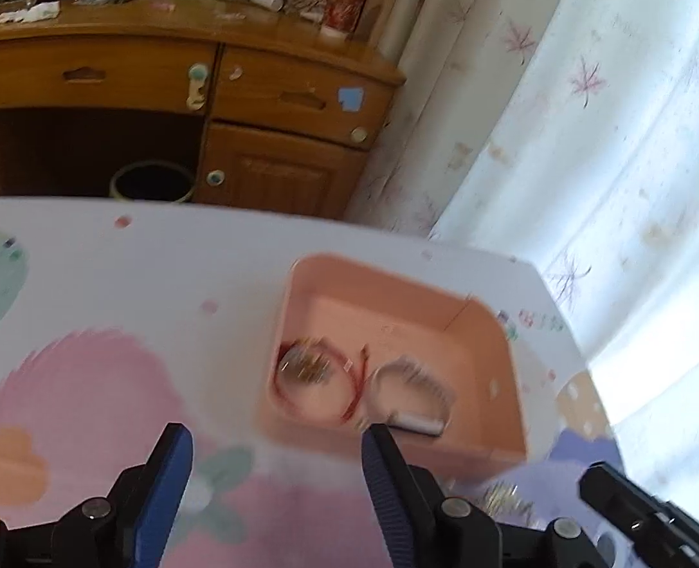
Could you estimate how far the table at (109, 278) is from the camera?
About 0.252 meters from the camera.
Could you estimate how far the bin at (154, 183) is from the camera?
About 1.004 meters from the camera.
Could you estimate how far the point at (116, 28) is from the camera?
About 0.497 meters from the camera.
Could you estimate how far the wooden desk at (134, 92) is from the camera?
About 0.602 meters from the camera.
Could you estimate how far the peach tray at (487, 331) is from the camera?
About 0.311 meters from the camera.
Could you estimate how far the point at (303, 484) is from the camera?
About 0.212 meters from the camera.
